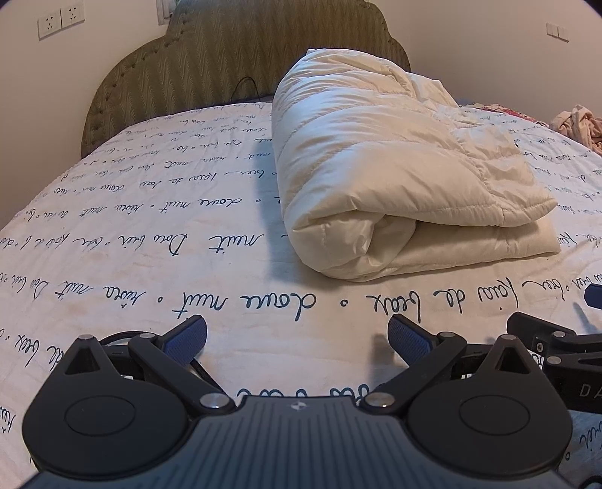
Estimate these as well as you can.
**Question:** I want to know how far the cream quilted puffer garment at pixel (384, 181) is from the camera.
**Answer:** roughly 0.155 m

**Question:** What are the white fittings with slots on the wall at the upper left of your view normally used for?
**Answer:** Plugging in electrical devices

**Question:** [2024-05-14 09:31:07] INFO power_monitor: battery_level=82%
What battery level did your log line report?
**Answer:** The log line reported a battery level of 82%.

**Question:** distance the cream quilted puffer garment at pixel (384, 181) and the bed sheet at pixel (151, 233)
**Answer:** roughly 0.212 m

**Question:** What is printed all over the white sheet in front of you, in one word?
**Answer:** Writing

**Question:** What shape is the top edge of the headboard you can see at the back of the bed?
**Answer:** The headboard has a curved, arched top edge.

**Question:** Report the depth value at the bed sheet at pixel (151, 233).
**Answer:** roughly 0.245 m

